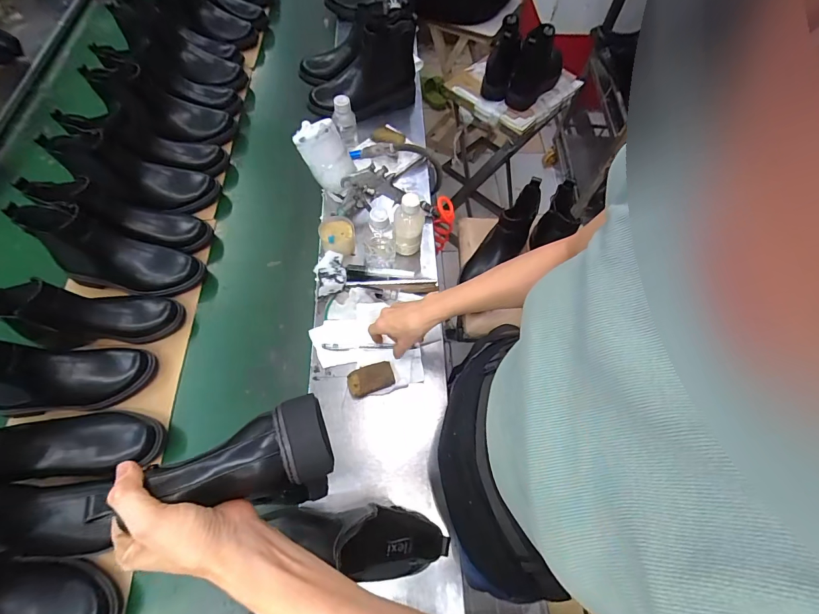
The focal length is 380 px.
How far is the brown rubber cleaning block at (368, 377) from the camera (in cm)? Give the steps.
Endpoints: (348, 387), (393, 370)
Actual size ≈ 8.0 cm
Size in pixels = √((393 − 348)² + (387 − 370)²) = 48 px
Depth = focal length × actual size ÷ size in pixels = 380 × 8.0 ÷ 48 = 63.3 cm
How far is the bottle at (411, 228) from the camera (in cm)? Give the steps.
Endpoints: (411, 192), (405, 256)
Actual size ≈ 11.8 cm
Size in pixels = √((411 − 405)² + (256 − 192)²) = 64 px
Depth = focal length × actual size ÷ size in pixels = 380 × 11.8 ÷ 64 = 70.1 cm
